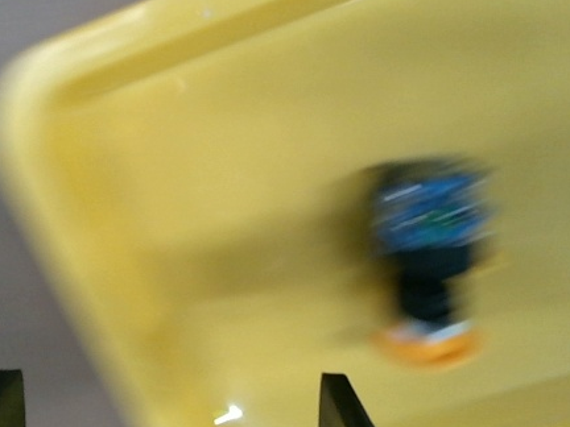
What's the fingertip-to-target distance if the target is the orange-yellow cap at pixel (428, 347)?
around 10.4 cm
